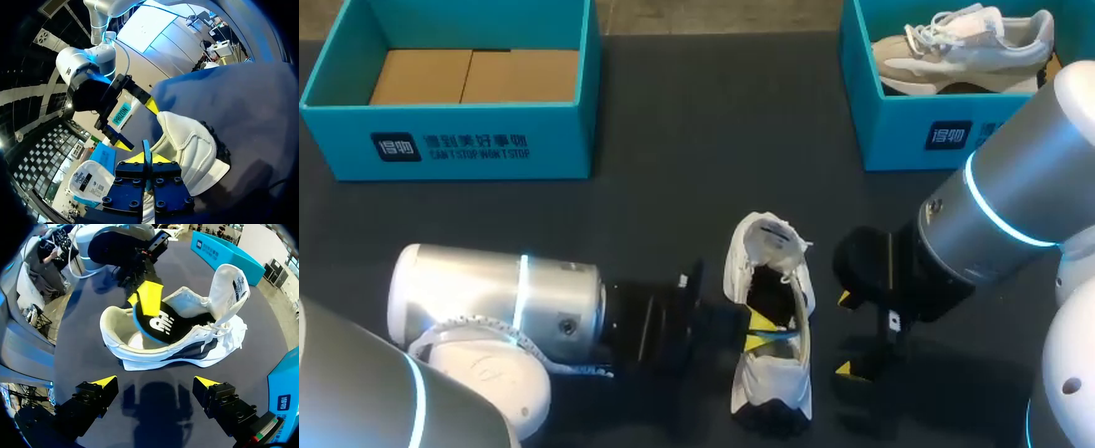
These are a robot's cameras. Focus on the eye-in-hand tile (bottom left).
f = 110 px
Operator: Measure how far the surface at (103, 322) and the shoe at pixel (159, 358) are from each other. Answer in millimeters.
Robot: About 87mm.
Operator: Please report the distance between the lens and the surface at (103, 322). Answer in millimeters.
Robot: About 112mm.
Operator: Checking: how far is the surface at (171, 405) from my camera right now, in millimeters?
Robot: About 166mm.
Operator: How far apart, point to point, are the surface at (199, 348) and the surface at (150, 311), in millimeters?
Robot: About 91mm.
Operator: Camera distance of the surface at (121, 325), in millimeters?
Robot: About 153mm.
Operator: How far away from the viewer does the shoe at pixel (159, 358) sit, in millimeters?
Robot: About 143mm.
Operator: Tell me the distance from the viewpoint to the surface at (158, 375). Answer in millimeters.
Robot: About 194mm.
Operator: Between the surface at (171, 405) and the surface at (84, 338), how far is it, in millimeters?
Robot: About 261mm.
